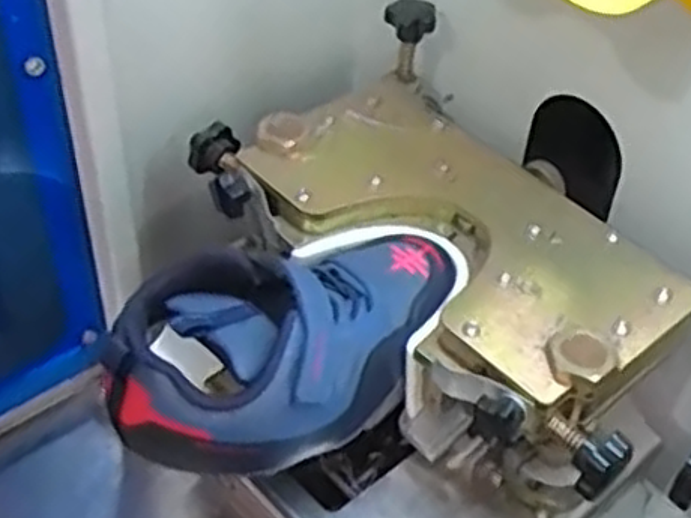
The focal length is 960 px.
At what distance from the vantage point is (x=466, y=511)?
0.551 meters

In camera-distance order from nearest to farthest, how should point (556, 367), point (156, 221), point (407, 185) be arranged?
point (556, 367) → point (407, 185) → point (156, 221)

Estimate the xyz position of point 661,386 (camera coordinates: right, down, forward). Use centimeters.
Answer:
(22.2, 9.0, 66.3)

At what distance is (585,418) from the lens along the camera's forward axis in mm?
514

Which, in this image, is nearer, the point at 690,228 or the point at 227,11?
the point at 690,228

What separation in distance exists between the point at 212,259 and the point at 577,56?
0.272m

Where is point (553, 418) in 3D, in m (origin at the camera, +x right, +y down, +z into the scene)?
(0.108, 0.082, 0.496)

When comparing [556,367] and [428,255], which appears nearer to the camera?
[556,367]

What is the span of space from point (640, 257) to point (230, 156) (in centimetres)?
26.9

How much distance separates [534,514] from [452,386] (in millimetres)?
96

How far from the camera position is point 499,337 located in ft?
1.690

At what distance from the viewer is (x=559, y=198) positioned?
1.958ft

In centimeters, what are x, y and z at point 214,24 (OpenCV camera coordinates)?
(-8.7, -15.8, 65.2)

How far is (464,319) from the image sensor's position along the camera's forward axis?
526 mm

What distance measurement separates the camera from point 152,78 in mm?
628

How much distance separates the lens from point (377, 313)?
1.757 ft

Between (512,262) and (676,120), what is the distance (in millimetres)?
133

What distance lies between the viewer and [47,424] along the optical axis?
2.583 ft

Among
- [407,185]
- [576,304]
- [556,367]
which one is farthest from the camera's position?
[407,185]

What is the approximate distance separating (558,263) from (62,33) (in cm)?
31.2

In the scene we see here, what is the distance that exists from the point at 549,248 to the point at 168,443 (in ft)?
0.806

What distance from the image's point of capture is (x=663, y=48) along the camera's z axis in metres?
0.545
